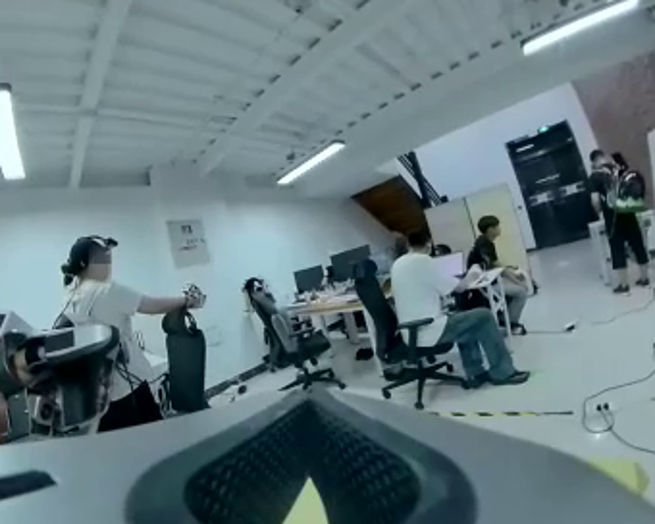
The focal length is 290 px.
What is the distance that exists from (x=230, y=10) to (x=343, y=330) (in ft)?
13.812

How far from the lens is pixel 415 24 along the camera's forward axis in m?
2.024

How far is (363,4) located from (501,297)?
254.9 centimetres

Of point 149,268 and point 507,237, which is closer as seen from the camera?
point 149,268

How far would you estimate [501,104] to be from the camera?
10.057ft

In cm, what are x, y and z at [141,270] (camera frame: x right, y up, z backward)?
(-214.5, -11.1, -297.9)

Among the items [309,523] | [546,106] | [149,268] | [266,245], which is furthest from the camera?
[546,106]

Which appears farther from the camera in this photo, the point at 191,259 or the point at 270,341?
the point at 191,259

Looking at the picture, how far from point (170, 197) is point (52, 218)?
1.425 m

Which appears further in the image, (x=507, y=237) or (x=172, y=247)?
(x=507, y=237)

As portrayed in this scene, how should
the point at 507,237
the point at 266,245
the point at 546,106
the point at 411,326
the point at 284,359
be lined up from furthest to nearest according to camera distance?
the point at 546,106 → the point at 507,237 → the point at 266,245 → the point at 284,359 → the point at 411,326

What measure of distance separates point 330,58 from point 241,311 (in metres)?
3.104

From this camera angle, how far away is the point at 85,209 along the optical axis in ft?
8.688

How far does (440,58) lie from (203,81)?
2375 millimetres

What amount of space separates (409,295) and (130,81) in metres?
2.723

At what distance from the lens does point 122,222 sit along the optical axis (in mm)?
2931

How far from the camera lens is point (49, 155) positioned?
2.120 meters

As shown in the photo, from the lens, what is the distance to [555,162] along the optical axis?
6.393 metres

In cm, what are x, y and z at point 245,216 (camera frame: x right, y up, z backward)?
(-120.9, 67.2, -415.1)

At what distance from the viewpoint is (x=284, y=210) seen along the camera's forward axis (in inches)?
185.17

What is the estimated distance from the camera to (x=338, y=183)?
495.4cm

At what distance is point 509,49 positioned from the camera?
2.423m

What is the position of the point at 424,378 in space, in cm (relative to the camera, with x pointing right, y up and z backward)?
(74.8, -88.8, -210.0)
